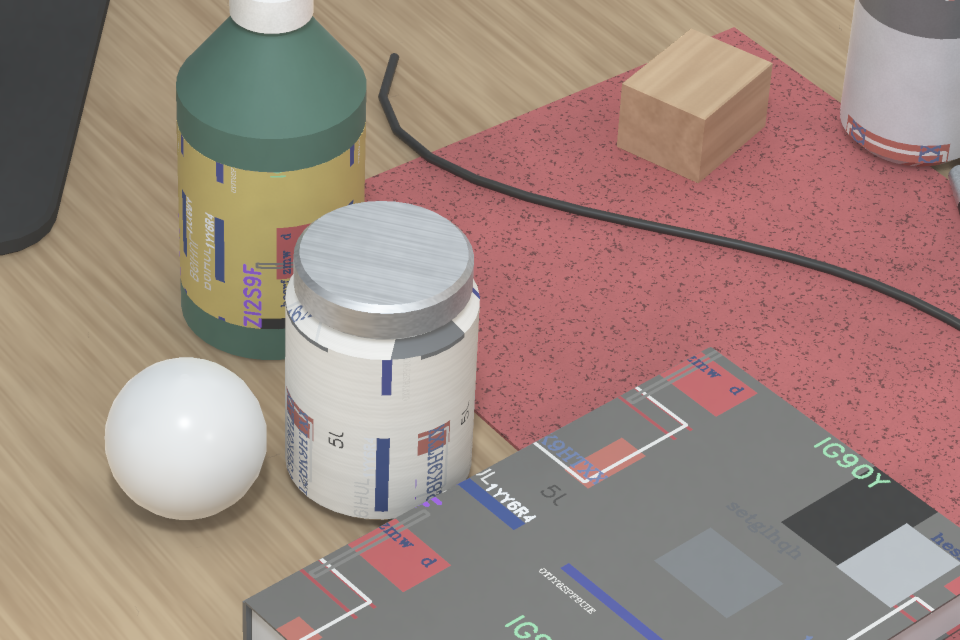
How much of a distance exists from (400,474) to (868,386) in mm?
196

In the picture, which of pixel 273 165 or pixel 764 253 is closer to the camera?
pixel 273 165

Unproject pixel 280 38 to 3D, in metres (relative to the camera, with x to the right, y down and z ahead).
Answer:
(-0.071, -0.100, 1.131)

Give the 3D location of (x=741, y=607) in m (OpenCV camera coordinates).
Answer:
(0.088, 0.097, 1.075)

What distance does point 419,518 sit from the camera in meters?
1.10

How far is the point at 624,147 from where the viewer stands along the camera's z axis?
1308mm

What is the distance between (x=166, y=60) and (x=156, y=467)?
0.991 ft

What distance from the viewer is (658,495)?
1.12 m

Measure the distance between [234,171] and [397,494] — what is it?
13.1cm

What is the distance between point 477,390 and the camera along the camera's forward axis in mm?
1188

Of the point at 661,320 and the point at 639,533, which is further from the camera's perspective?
the point at 661,320

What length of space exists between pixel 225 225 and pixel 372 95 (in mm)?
190

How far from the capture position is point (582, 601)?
107.4 centimetres

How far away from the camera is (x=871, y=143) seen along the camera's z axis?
1303mm

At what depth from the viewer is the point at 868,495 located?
112.1 centimetres

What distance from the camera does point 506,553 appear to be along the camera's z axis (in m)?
1.09

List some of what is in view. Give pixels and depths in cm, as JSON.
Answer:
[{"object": "ball", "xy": [185, 438], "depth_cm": 109.2}, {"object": "bottle", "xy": [261, 165], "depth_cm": 113.9}]
